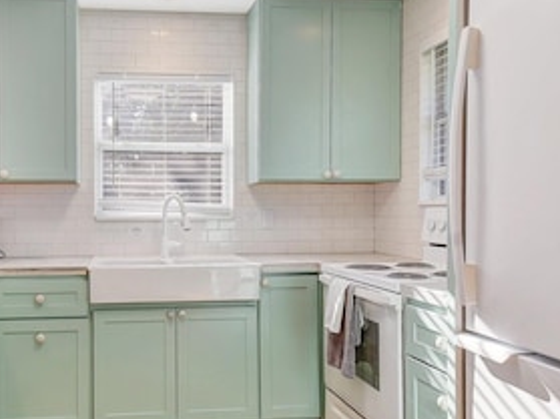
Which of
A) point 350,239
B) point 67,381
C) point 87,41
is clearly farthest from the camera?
point 350,239

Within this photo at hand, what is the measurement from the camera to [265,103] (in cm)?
291

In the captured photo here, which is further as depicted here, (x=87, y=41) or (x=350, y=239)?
(x=350, y=239)

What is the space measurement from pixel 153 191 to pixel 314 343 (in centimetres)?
132

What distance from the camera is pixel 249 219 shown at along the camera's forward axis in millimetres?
3145

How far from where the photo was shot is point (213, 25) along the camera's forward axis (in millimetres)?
3073

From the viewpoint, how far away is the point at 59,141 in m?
2.47

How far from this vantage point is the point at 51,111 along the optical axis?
8.07 feet

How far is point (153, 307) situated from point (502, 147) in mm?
1805

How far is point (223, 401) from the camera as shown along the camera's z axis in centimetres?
248

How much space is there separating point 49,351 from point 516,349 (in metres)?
2.01

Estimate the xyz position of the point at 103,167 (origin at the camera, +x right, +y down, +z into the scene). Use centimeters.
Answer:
(-113, -27, 287)

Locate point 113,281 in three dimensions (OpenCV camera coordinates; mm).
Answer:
(-849, 365, 2282)

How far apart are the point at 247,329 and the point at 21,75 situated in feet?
6.07

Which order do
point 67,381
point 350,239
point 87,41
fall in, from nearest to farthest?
point 67,381 < point 87,41 < point 350,239

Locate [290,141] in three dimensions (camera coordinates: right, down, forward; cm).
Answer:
(1, -40, 295)

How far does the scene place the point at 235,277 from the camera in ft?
8.14

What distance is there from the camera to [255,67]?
2932 mm

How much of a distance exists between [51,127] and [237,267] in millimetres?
1284

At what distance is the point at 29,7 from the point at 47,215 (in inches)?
47.1

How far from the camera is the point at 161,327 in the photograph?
239cm

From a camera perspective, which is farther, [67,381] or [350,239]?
[350,239]

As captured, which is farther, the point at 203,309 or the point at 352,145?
the point at 352,145
